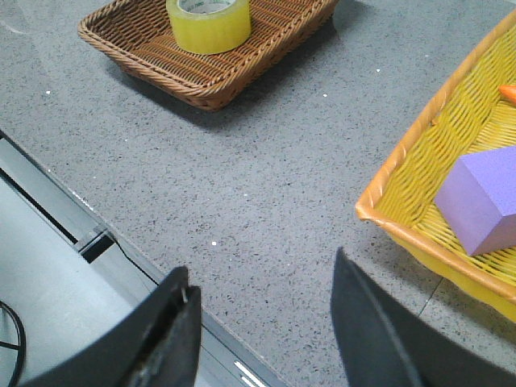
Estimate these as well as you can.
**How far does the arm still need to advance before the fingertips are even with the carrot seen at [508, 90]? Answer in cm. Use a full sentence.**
Ignoring sideways offset, the carrot seen at [508, 90] is ahead of the fingertips along the gripper's pointing direction by 35.3 cm.

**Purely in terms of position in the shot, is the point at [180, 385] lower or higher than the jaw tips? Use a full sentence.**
In the shot, the point at [180, 385] appears lower than the jaw tips.

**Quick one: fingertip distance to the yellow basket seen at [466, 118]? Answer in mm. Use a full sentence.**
The Euclidean distance from the gripper fingertips to the yellow basket seen at [466, 118] is 380 mm.

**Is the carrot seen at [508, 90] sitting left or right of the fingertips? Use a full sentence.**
Compared with the jaws, the carrot seen at [508, 90] is off to the right.

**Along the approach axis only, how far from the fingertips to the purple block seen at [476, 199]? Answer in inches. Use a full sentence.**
Along the gripper's pointing direction, the purple block seen at [476, 199] lies ahead of the fingertips by 7.3 in.

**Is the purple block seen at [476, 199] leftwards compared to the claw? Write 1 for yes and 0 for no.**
0

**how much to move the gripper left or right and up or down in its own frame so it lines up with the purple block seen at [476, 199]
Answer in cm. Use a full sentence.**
The in-plane displacement from the gripper axis to the purple block seen at [476, 199] amounts to 16.5 cm to the right and 4.8 cm down.

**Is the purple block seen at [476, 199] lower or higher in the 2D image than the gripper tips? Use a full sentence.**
In the 2D image, the purple block seen at [476, 199] appears higher than the gripper tips.

